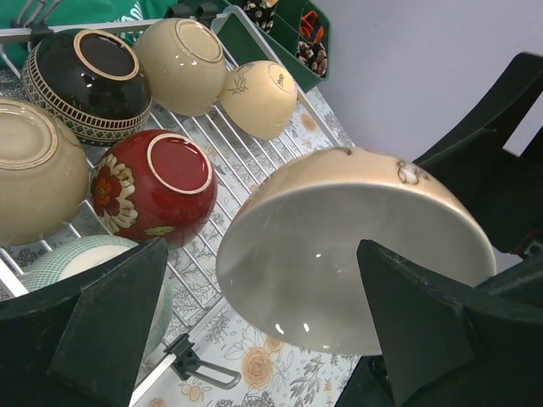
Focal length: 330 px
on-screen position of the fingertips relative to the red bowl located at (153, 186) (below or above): below
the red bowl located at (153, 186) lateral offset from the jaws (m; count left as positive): 0.086
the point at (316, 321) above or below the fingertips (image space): below
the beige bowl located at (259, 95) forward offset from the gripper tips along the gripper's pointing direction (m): 0.290
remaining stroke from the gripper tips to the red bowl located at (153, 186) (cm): 9.7
